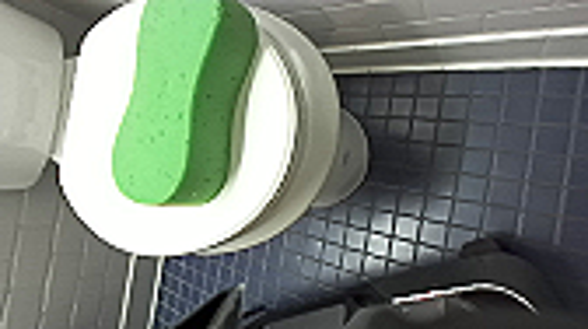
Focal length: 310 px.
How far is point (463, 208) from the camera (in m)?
0.597
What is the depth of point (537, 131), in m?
0.548
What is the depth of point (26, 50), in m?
0.547
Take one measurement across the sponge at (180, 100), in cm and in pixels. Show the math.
Actual span ≈ 10.6 cm
Edges: (133, 90), (232, 111)
Span in pixels = √((232 - 133)² + (111 - 90)²) = 101 px
